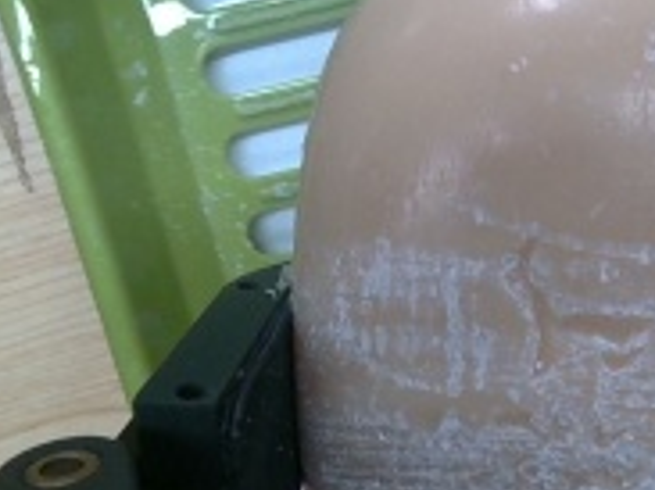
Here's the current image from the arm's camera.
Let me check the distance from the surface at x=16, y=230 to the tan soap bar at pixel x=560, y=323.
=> approx. 160 mm
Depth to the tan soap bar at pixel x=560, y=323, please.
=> approx. 62 mm
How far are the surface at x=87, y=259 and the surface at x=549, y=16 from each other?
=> approx. 112 mm
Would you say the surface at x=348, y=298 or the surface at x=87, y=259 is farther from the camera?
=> the surface at x=87, y=259
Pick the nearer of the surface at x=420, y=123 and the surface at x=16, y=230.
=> the surface at x=420, y=123
